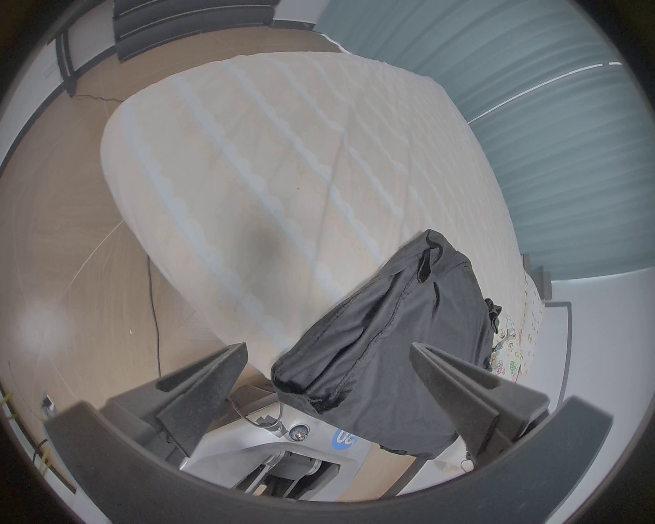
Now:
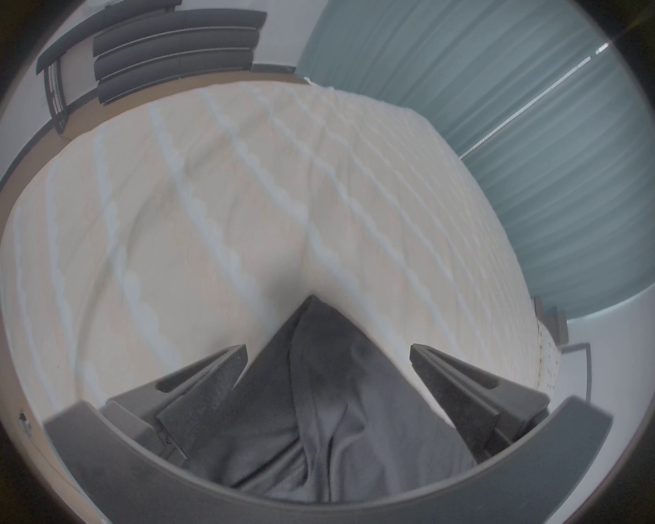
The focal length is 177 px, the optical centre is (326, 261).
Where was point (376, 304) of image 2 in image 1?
[436, 188]
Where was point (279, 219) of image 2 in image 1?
[400, 142]
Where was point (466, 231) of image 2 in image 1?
[470, 174]
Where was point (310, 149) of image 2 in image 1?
[397, 110]
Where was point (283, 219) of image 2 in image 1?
[401, 143]
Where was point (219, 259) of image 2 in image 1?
[387, 151]
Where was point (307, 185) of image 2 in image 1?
[403, 129]
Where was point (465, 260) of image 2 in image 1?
[470, 190]
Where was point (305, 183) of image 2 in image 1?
[402, 128]
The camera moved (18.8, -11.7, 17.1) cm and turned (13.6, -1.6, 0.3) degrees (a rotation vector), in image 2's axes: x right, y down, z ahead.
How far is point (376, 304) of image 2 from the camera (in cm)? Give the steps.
Match in image 1: (436, 188)
Lens distortion: too large to triangulate
Depth by eye ≈ 16.6 cm
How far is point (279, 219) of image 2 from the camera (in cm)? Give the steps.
Match in image 1: (400, 142)
Lens distortion: too large to triangulate
Depth by eye ≈ 15.2 cm
